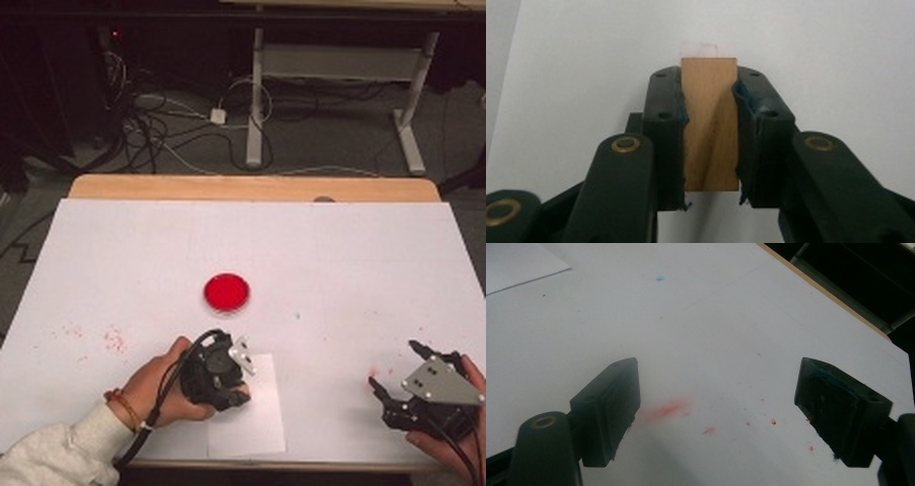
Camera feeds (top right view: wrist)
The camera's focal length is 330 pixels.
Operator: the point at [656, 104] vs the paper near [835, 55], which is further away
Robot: The paper near [835, 55].
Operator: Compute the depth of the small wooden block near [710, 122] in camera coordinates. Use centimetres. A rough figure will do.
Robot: 10 centimetres.
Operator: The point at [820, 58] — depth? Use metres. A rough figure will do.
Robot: 0.11 metres.
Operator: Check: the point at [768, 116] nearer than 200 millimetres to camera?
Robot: Yep.
